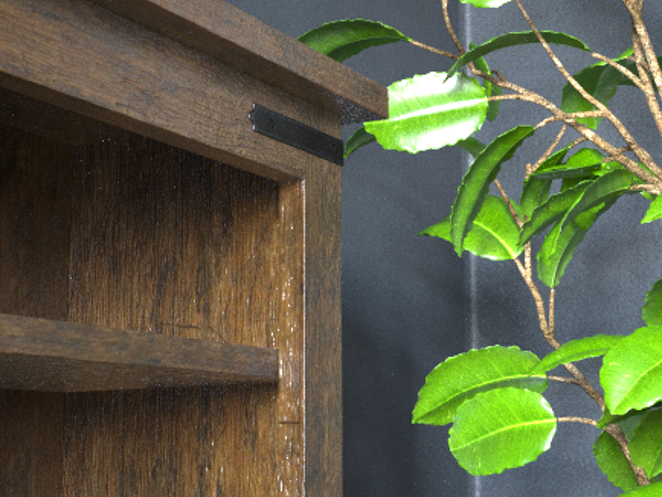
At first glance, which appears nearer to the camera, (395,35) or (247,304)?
(247,304)

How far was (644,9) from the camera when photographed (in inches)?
114

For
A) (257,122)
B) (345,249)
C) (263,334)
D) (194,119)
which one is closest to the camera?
(194,119)

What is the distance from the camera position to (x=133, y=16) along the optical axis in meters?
1.28

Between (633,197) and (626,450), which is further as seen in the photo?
(633,197)

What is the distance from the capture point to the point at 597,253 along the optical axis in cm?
288

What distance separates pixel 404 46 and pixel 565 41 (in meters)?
1.03

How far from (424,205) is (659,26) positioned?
65cm

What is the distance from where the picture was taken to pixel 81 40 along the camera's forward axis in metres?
1.22

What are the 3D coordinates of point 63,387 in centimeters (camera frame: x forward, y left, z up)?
(166, 32, -17)

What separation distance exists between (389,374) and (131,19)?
147 cm

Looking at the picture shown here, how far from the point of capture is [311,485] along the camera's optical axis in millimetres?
1512

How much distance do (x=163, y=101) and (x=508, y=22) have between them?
6.12ft

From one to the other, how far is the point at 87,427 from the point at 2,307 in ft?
0.61

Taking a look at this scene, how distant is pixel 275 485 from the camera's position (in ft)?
5.19

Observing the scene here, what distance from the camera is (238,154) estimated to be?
143 centimetres

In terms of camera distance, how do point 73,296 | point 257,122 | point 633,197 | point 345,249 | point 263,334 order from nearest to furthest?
point 257,122
point 263,334
point 73,296
point 345,249
point 633,197

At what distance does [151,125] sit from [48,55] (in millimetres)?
152

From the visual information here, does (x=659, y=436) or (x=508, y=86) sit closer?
(x=659, y=436)

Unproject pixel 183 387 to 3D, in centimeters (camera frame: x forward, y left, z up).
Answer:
(166, 18, -17)

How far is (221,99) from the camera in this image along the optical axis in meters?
1.41

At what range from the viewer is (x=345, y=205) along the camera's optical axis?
2.54 metres

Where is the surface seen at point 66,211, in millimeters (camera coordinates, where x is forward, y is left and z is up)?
(1778, 338, 49)
